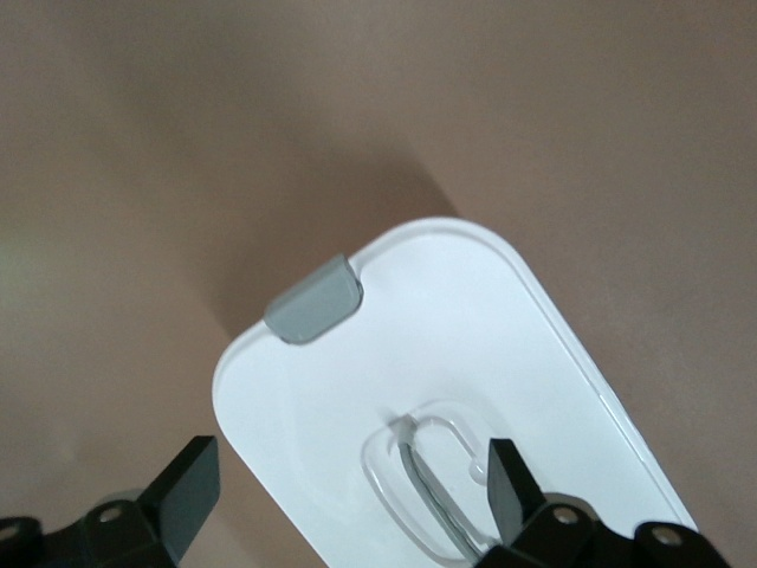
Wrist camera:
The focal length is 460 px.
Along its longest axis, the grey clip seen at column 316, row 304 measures 64 millimetres.
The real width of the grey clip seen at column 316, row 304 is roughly 35 millimetres.
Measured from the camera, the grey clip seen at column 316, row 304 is 281 millimetres away.
